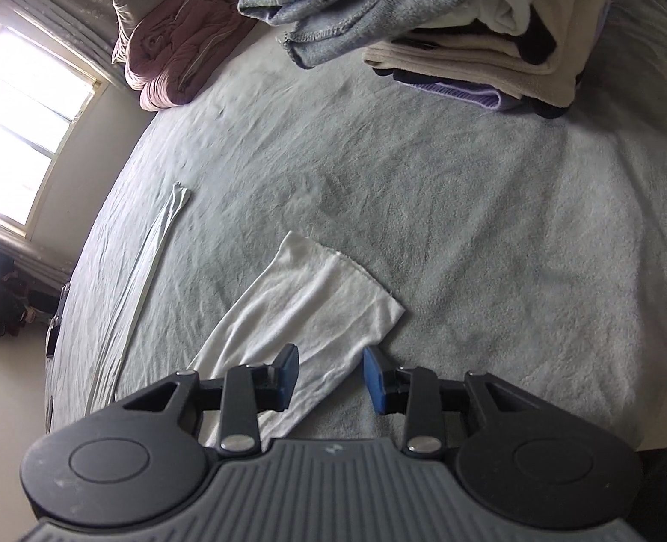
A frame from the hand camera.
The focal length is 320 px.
### Estimate the camera's range to the spot at (502, 364). A rough figure will do.
4 inches

### Please tell me the depth of the spot at (266, 287) as seen from the camera. A rough figure will do.
9 inches

### Any idea how far the spot at (201, 41) is from the spot at (502, 364)? A rough figure will do.
40 inches

### Estimate depth: the spot at (535, 441). A rough figure will do.
2 inches

### What's the range from the camera to the spot at (475, 393)? A rough figure will do.
3 inches

### At what distance from the camera does the spot at (201, 41) appear? A rough figure will do.
27 inches

### Depth of the spot at (437, 30) from the viewer? A rough figure will do.
5 inches

